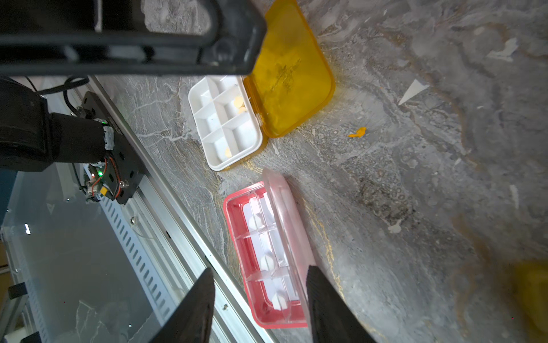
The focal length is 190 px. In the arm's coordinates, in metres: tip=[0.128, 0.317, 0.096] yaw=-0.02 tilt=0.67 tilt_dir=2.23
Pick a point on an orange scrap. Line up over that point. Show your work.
Orange scrap: pixel (360, 133)
Where the gripper would land: (302, 238)
Error right in the image ~ 0.043 m
Error up in the image ~ 0.081 m
Image right, in the arm's axes = (cos(yaw), sin(yaw)) = (cos(-0.02), sin(-0.02)) = (1.000, -0.020)
Image up, in the arm's axes = (-sin(yaw), cos(yaw)) = (0.020, 1.000)
Move = error right * image right + error up * image up = 0.043 * (1.000, -0.020) + 0.081 * (0.020, 1.000) = (0.045, 0.080) m
Target = tip + move = (0.128, 0.317) + (0.045, 0.080) = (0.173, 0.397) m
Distance to move = sqrt(0.045**2 + 0.080**2) = 0.092 m
Lined up before moving (within 0.02 m)? 0.092 >= 0.02, so no
